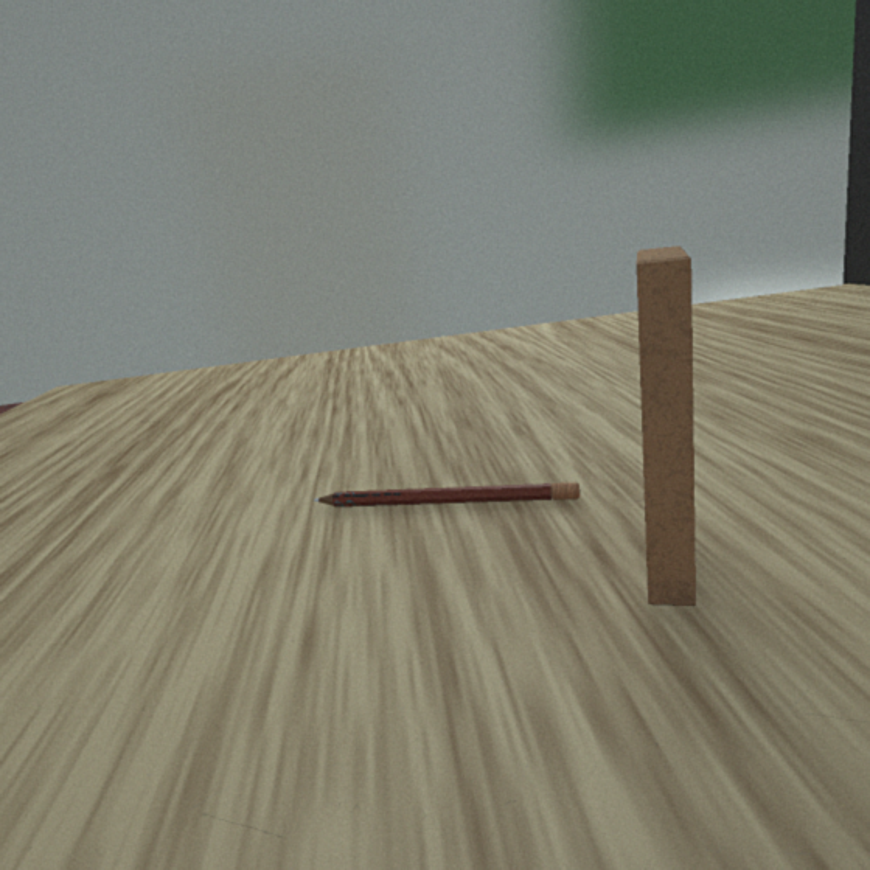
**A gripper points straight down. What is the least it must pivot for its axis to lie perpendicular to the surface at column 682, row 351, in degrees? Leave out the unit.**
90

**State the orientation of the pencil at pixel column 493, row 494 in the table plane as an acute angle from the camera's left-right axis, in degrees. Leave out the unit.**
11

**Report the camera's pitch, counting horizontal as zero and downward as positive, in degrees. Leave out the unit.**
16

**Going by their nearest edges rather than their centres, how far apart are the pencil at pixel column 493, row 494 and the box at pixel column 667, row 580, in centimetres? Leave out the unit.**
5

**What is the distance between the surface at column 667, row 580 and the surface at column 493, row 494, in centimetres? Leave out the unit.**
12

